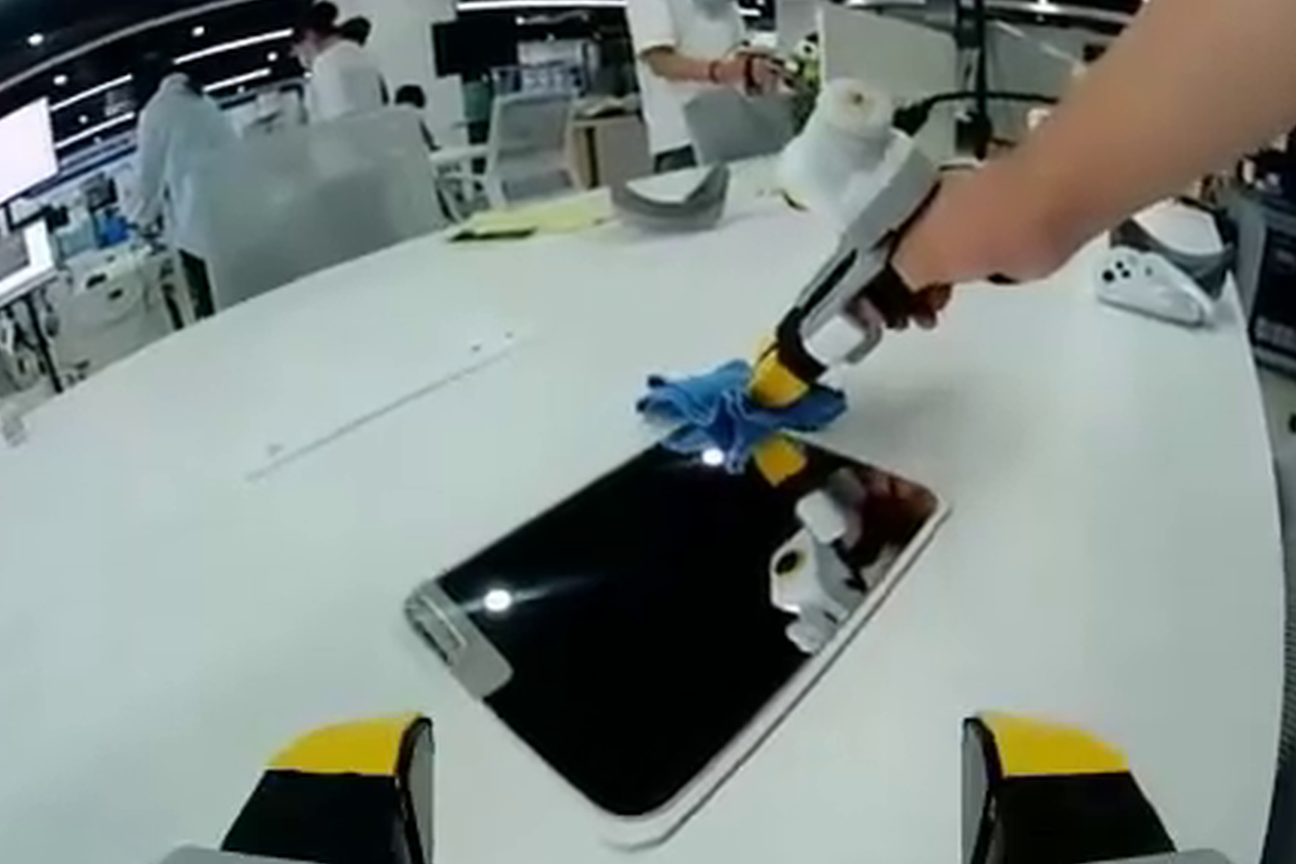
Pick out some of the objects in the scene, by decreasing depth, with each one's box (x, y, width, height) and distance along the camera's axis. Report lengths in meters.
1. gray mesh chair: [484, 91, 91, 116]; 2.612 m
2. gray mesh chair: [685, 88, 112, 79]; 1.613 m
3. yellow paper: [450, 189, 161, 51]; 1.034 m
4. gray mesh chair: [198, 106, 246, 204]; 0.942 m
5. gray curved object: [608, 164, 122, 67]; 0.860 m
6. white game controller: [1095, 243, 119, 86]; 0.551 m
7. white paper roll: [779, 79, 115, 143]; 0.281 m
8. black tablet: [408, 441, 535, 405]; 0.259 m

